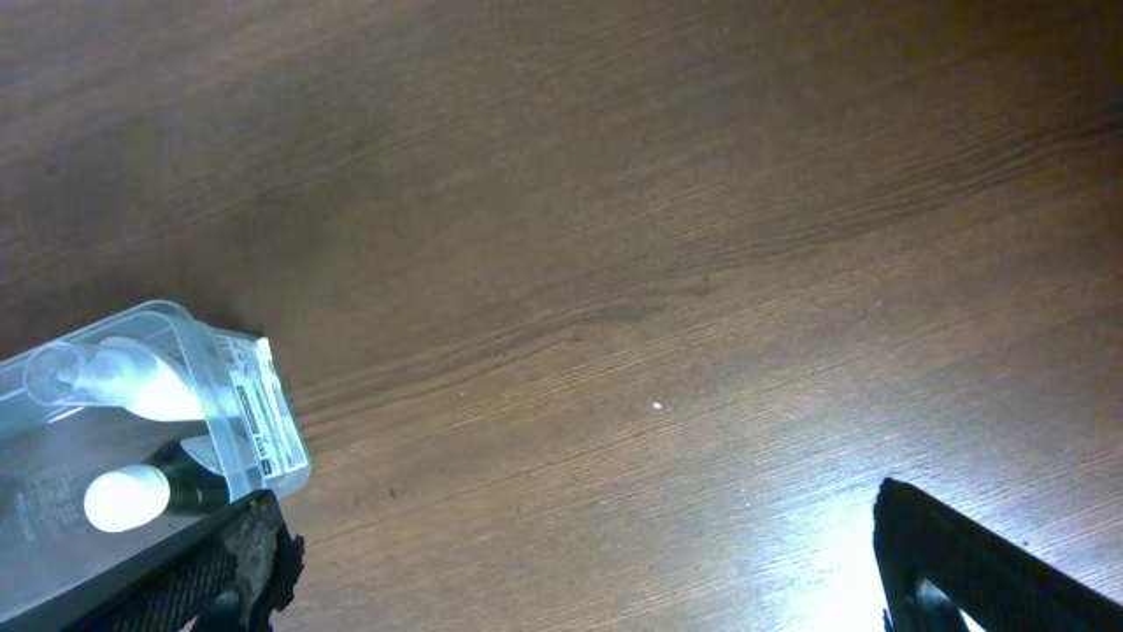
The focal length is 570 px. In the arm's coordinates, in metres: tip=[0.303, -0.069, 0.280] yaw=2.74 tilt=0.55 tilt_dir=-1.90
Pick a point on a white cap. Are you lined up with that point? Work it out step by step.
White cap: pixel (130, 490)
Spot straight below the gripper: (577, 419)
Gap right in the image: about -0.224 m
Gap up in the image: about -0.031 m
Image right, in the arm's axes = (cos(yaw), sin(yaw)) = (cos(2.74), sin(2.74)) = (-0.920, 0.391)
Image up, in the arm's axes = (-sin(yaw), cos(yaw)) = (-0.391, -0.920)
Move = gap right * image right + gap up * image up = -0.224 * (-0.920, 0.391) + (-0.031) * (-0.391, -0.920) = (0.218, -0.059) m
Goal = tip + move = (0.303, -0.069) + (0.218, -0.059) = (0.521, -0.128) m
Length of the move = sqrt(0.218^2 + (-0.059)^2) = 0.226 m
Lined up (within 0.02 m)? 0.226 >= 0.02, so no
